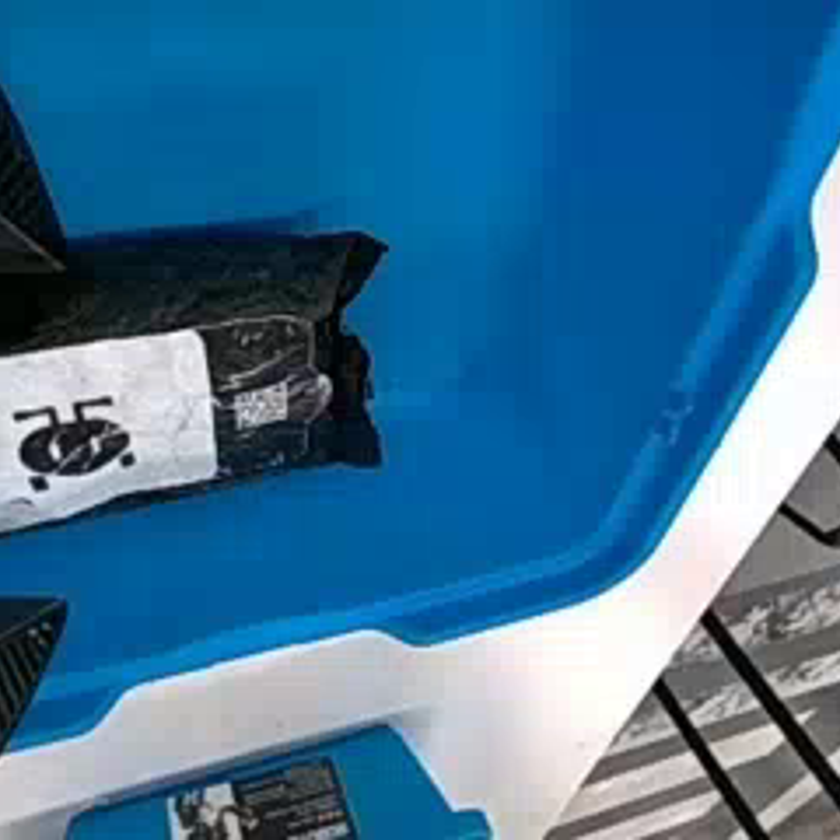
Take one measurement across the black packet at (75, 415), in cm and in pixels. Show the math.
Physical size ≈ 6.3 cm
Opposite edges: (63, 273), (84, 517)
Size in pixels = √((84 - 63)² + (517 - 273)²) = 245 px
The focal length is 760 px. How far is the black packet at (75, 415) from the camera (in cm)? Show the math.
Distance from the camera = focal length × physical size / size in pixels = 760 × 6.3 / 245 = 19.5 cm
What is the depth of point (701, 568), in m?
0.436
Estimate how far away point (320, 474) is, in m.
0.241
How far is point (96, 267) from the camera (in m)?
0.181
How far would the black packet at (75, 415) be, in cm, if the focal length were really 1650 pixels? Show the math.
Distance from the camera = focal length × physical size / size in pixels = 1650 × 6.3 / 245 = 42.4 cm
